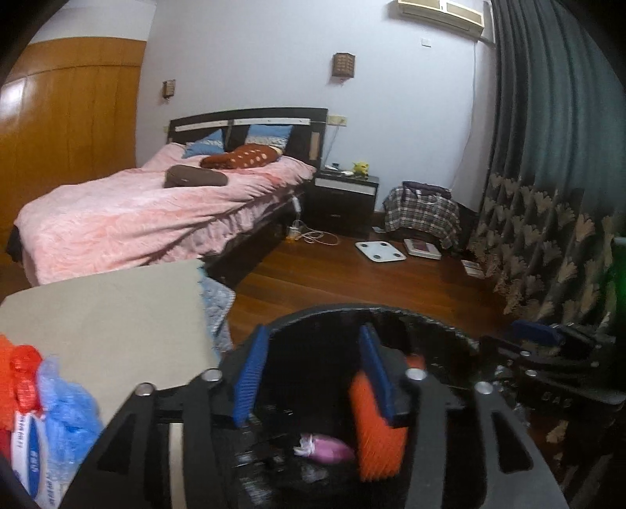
width across the dark nightstand near (340, 202) ... 1.7 ft
the dark nightstand near (340, 202) z distance from camera ... 5.8 ft
